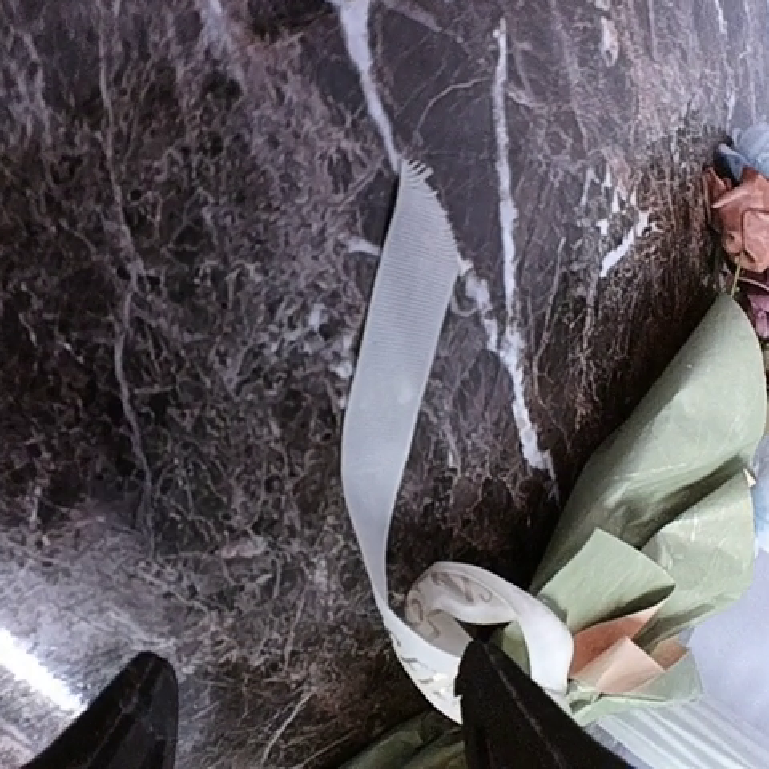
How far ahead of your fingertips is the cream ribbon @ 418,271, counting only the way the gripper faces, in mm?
62
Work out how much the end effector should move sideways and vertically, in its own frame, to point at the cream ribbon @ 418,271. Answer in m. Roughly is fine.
right by 0.02, up by 0.06
